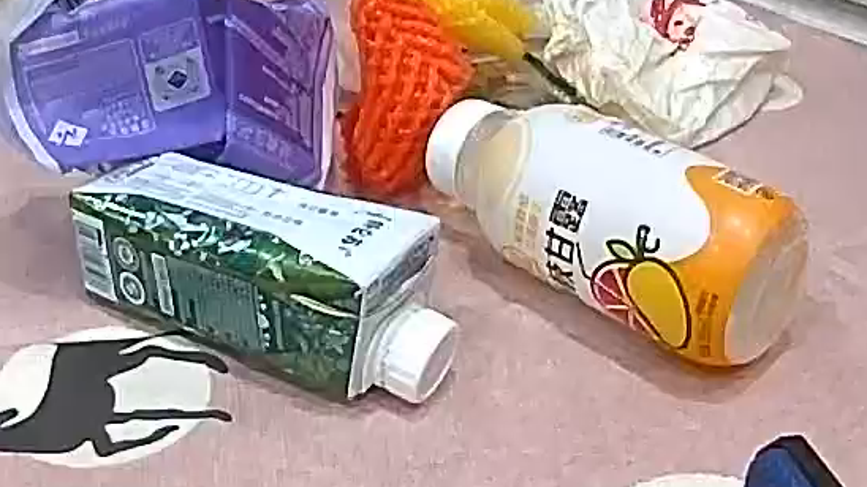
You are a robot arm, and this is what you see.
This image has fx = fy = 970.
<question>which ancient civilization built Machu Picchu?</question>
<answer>The Inca</answer>
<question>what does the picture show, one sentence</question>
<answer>A capped carton and a fruit-labelled bottle lying on a pink printed cloth, with a purple package and other colourful items behind them.</answer>
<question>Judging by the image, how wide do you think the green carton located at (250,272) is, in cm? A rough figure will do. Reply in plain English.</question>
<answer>6 cm, roughly.</answer>
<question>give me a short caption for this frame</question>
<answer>Drinks and packaging on pink fabric</answer>
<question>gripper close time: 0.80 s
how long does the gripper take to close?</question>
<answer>0.80 s</answer>
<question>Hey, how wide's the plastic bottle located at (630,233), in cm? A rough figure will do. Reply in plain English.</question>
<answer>Best guess: 6 cm.</answer>
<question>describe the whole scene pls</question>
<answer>A green and white carton with a white cap and an orange and white drink bottle lie on their sides on a pink cloth with a dark animal print. Behind them are a purple package, something orange and knitted-looking, a bit of yellow, and a crumpled white wrapper or bag. A dark blue object pokes in at the bottom right.</answer>
